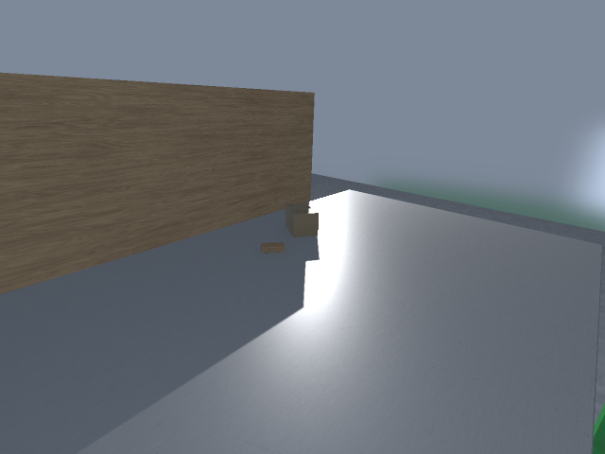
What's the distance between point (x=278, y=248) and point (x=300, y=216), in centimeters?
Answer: 14.6 centimeters
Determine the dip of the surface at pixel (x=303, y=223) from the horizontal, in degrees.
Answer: 90°
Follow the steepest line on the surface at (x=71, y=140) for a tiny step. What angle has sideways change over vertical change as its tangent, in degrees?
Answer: 0°
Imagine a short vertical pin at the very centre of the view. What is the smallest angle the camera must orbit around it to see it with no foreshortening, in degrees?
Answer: 21°
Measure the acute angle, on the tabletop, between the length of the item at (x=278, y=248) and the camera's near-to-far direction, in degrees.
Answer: 80°
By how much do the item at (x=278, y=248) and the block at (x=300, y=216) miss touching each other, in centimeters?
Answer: 8.5 centimeters
